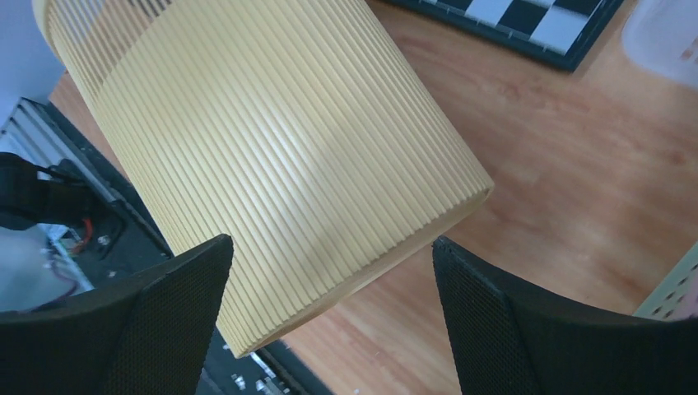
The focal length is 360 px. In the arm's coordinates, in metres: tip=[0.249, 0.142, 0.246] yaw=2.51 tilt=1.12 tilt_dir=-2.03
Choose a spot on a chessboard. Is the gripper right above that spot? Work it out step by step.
Chessboard: at (548, 29)
Where the gripper would land: (353, 246)
Error right in the image: about 0.139 m
Error up in the image: about 0.216 m
Image right, in the arm's axes = (cos(yaw), sin(yaw)) = (cos(2.51), sin(2.51)) = (-0.807, 0.590)
Image up, in the arm's axes = (-sin(yaw), cos(yaw)) = (-0.590, -0.807)
Move = error right * image right + error up * image up = 0.139 * (-0.807, 0.590) + 0.216 * (-0.590, -0.807) = (-0.240, -0.092) m
New position = tip + move = (0.249, 0.142) + (-0.240, -0.092) = (0.009, 0.050) m
Length of the move = sqrt((-0.240)^2 + (-0.092)^2) = 0.257 m
Lined up (within 0.02 m)? 0.257 >= 0.02, so no
